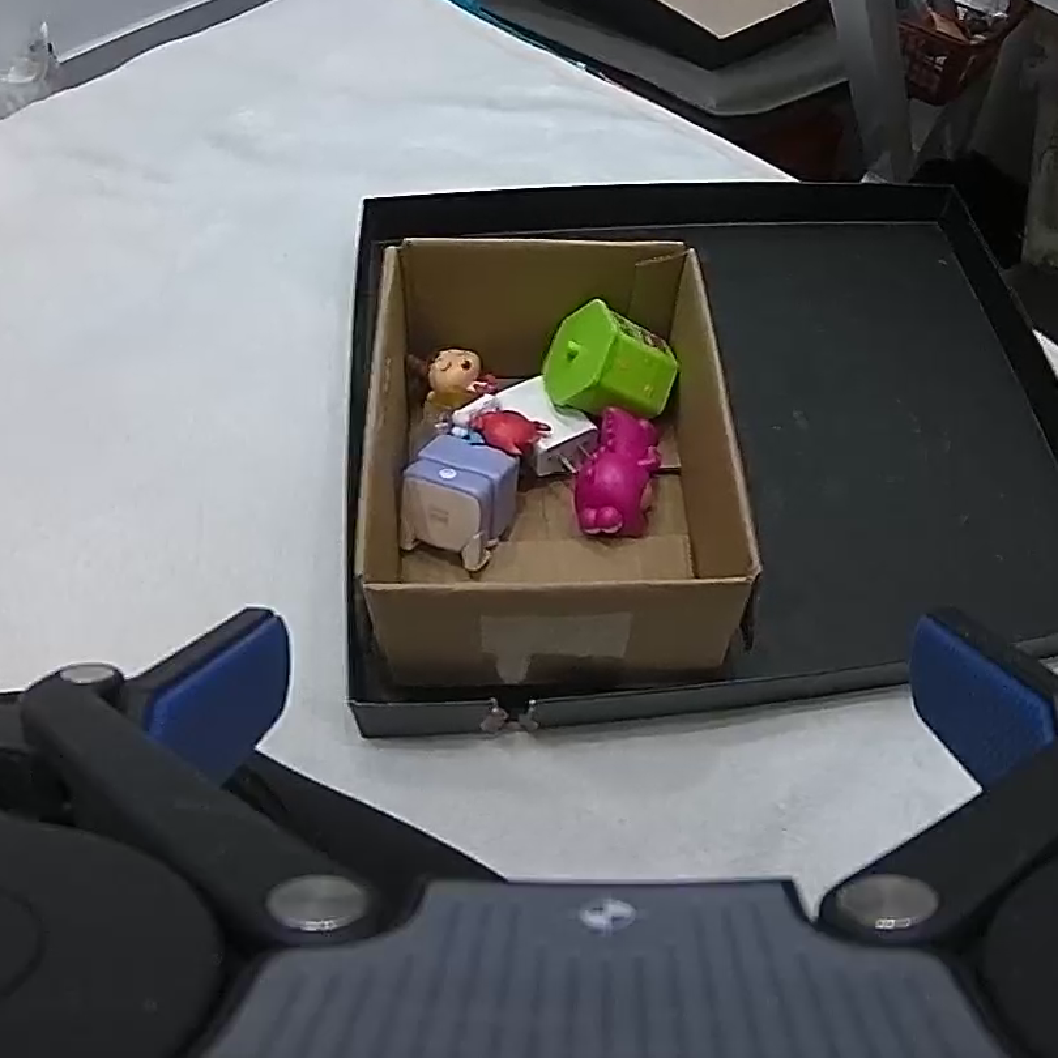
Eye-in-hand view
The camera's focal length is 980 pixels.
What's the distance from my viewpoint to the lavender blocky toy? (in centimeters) 41.0
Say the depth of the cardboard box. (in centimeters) 34.9
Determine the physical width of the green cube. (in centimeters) 6.6
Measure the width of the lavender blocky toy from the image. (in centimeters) 5.4
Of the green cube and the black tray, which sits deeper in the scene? black tray
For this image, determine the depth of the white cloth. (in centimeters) 50.9
